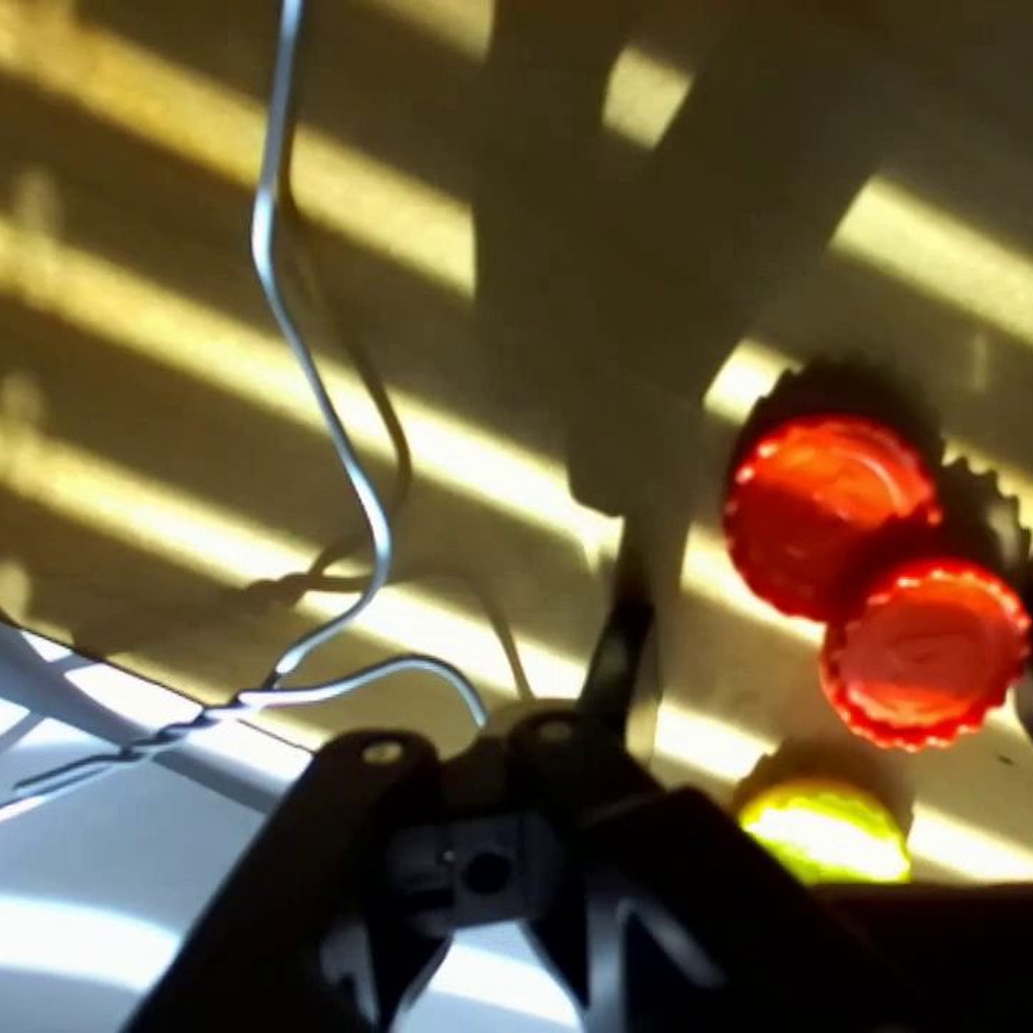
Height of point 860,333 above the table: 0mm.
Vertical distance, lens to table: 149mm.
